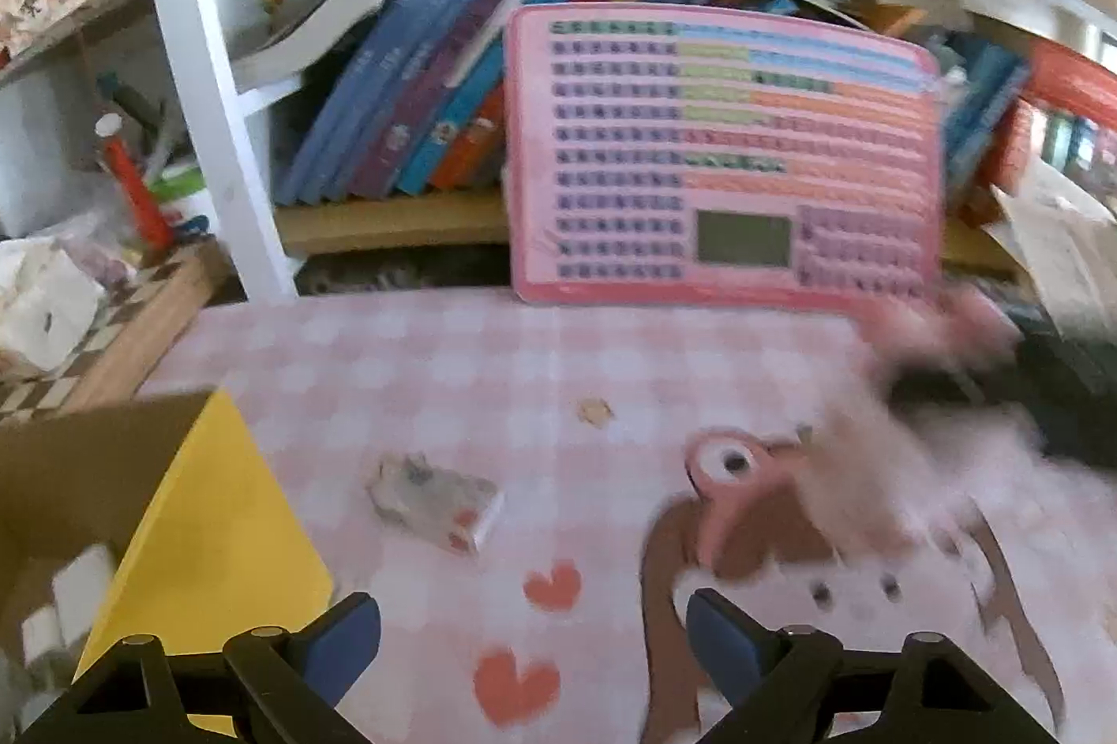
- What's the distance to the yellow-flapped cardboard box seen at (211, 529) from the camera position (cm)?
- Roughly 16.5 centimetres.
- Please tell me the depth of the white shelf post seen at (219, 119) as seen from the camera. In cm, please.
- Its depth is about 33.3 centimetres.
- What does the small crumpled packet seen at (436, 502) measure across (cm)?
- 3.5 centimetres, roughly.
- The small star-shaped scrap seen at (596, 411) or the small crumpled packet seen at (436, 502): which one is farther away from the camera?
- That would be the small star-shaped scrap.
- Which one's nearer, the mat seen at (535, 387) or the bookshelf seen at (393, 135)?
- The nearer one is the mat.
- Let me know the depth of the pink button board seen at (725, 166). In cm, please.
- Estimated at 34.8 centimetres.
